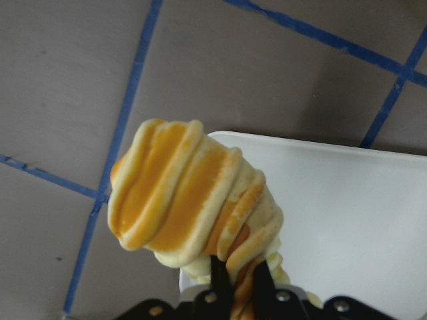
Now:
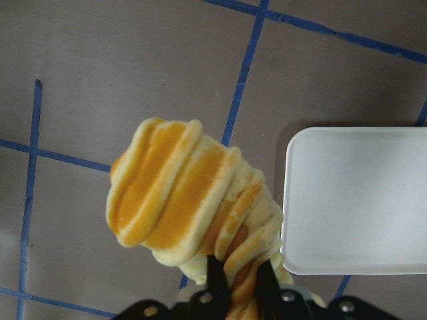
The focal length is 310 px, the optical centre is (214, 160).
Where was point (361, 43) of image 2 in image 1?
[296, 27]
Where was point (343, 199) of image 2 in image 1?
hidden
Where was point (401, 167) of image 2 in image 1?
[337, 195]
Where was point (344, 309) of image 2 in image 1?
on the gripper
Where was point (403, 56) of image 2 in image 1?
[349, 52]
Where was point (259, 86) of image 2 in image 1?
[162, 69]
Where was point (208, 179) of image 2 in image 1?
moved
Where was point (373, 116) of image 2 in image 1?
[306, 126]
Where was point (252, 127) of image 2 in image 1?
hidden
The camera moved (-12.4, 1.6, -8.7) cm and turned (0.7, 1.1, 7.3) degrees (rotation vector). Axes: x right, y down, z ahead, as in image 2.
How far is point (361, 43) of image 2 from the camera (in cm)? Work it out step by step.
Same point in image 1: (296, 27)
Lens distortion: small
With the camera's turn undone = (296, 27) rotated by (-0.7, -1.1, -7.3) degrees = (272, 23)
Disparity in x = 272 - 361 = -89 px
Pixels from centre = 272 - 214 = 58 px
Depth = (focal length · move right - pixels from centre · move ahead) / disparity = (310 · (-12.4) - 58 · (-8.7)) / (-89) = (-3844 - (-504.6)) / (-89) = -3339.4 / (-89) = 37.5 cm
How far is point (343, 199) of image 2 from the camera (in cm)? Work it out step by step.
Same point in image 1: hidden, so can't triangulate
Estimated depth ≈ 42.9 cm
